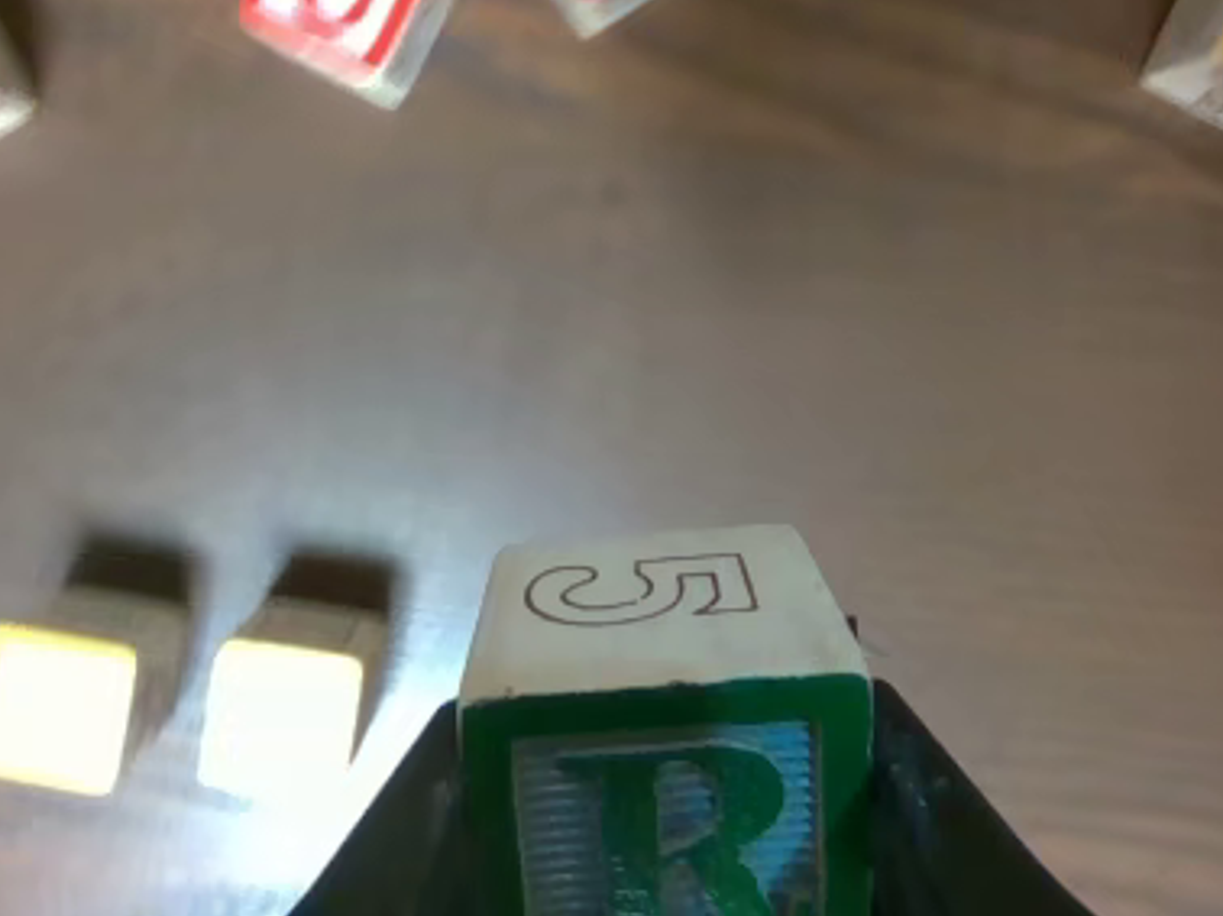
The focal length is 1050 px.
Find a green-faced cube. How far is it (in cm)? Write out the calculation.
Pixel: (664, 691)
Edge pixels: (464, 760), (868, 760)
Span in the image = 868 - 464 = 404 px
True span ≈ 3.0 cm
Depth = focal length × true span / span in the image = 1050 × 3.0 / 404 = 7.8 cm
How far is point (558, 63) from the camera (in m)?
0.235
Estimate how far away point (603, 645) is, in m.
0.082
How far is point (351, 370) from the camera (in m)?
0.240
